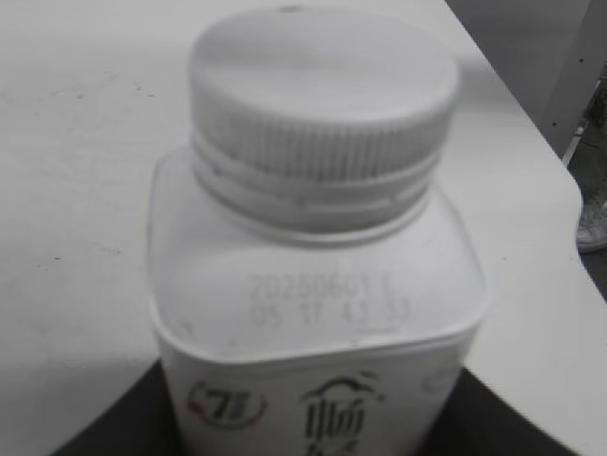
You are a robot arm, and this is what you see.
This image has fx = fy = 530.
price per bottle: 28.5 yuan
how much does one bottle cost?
one bottle costs 28.5 yuan.
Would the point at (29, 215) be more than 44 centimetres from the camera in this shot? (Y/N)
N
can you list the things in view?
there's a white capped bottle, a pale surface with dark marks, a grey panel and part of what looks like a shoe at the right edge.
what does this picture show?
it's a close-up of a white plastic bottle with a ribbed screw cap, standing on a pale, scuffed surface.
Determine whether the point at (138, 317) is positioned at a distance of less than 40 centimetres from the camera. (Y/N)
Y
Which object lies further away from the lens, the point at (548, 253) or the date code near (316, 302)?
the point at (548, 253)
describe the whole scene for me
a white bottle with a screw cap stands close to the camera on a pale surface with some dark scuffs. there's faint printing on its shoulder and darker markings lower down, all a bit blurry. dark shapes sit on both sides at the bottom, and a grey panel is at the upper right.
